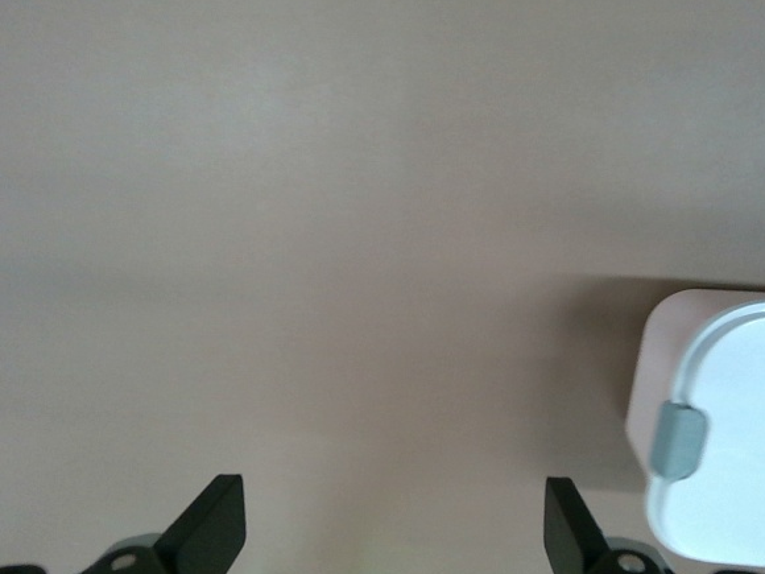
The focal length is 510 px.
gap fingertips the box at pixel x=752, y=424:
36 cm.
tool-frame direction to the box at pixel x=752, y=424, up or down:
Down.
